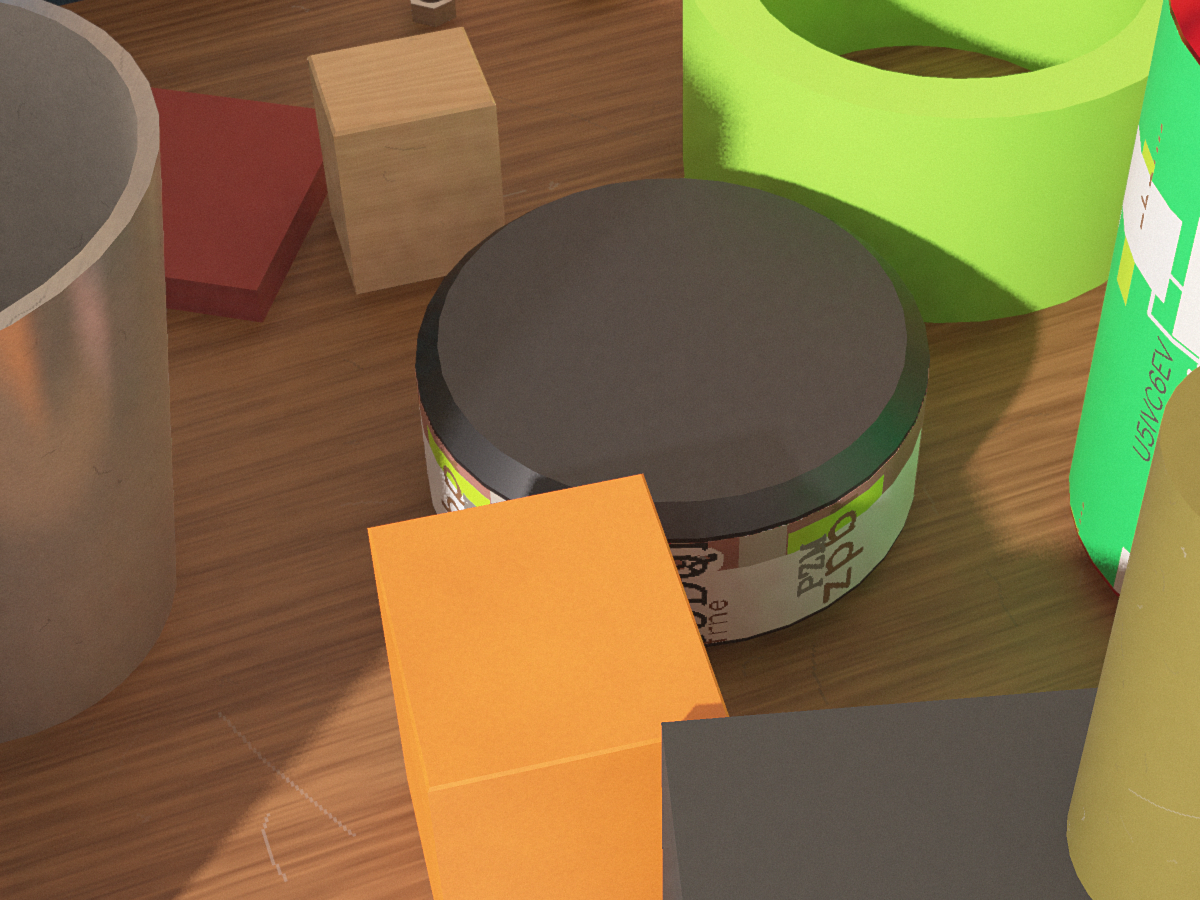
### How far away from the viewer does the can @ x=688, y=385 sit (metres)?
I'd say 0.342 m.

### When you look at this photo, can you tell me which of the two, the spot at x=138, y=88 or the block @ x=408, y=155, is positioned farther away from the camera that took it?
the block @ x=408, y=155

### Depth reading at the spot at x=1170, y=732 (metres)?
Estimated at 0.213 m.

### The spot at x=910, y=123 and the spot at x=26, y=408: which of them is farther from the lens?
the spot at x=910, y=123

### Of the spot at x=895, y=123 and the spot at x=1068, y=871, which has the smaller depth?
Looks like the spot at x=1068, y=871.

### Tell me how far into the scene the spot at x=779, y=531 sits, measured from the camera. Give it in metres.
It's 0.329 m away.

